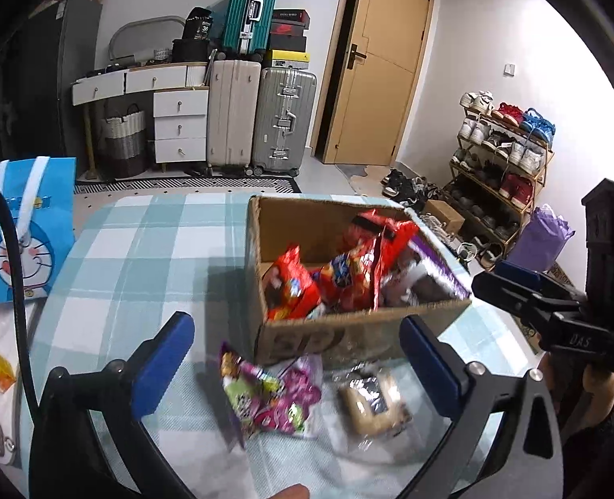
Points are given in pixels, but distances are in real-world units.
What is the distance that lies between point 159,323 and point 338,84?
2559mm

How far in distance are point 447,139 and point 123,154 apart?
3209mm

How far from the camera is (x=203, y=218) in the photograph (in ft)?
1.576

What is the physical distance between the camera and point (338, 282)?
26.0 centimetres

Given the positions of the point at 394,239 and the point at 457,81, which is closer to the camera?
the point at 394,239

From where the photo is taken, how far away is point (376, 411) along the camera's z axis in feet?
0.744

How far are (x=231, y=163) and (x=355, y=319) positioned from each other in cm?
178.0

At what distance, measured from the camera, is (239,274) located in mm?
388

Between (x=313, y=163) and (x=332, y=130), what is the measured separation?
42.9cm

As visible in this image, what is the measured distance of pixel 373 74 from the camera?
2121 mm

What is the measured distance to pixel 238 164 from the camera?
1.745 meters

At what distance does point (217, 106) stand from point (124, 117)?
2.456 feet

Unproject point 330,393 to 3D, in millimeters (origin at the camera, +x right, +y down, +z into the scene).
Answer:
(30, 175, 260)

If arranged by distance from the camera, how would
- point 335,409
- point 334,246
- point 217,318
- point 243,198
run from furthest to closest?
point 243,198 → point 334,246 → point 217,318 → point 335,409

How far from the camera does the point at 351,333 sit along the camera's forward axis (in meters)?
0.214

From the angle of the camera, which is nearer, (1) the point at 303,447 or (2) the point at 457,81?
(1) the point at 303,447

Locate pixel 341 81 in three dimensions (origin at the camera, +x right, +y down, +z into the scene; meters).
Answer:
(0.367, -1.690, 2.042)

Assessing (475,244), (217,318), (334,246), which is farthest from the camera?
(475,244)

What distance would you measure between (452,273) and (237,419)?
289mm

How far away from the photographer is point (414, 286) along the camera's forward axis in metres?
0.265

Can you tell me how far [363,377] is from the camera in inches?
10.81

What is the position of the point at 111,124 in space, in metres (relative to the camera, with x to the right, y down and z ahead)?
(-1.453, -0.932, 1.219)

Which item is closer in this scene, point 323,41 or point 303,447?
point 303,447
